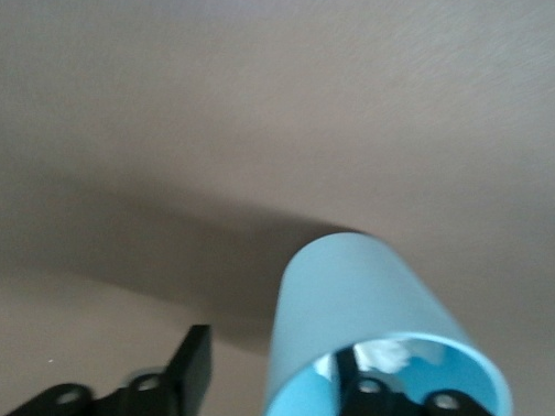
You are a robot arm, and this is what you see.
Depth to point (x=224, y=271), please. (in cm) Point (x=224, y=271) is at a depth of 19.0 centimeters.
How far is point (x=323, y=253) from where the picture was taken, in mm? The camera sees point (x=323, y=253) at a depth of 168 millimeters.
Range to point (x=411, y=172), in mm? From the lens, point (x=411, y=172) is about 173 millimeters away.
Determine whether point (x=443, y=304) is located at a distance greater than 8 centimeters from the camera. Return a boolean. true
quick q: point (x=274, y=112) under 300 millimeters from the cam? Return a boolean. true
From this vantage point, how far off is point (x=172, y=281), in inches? Measured from the camera, point (x=172, y=281) is 7.5 inches away.
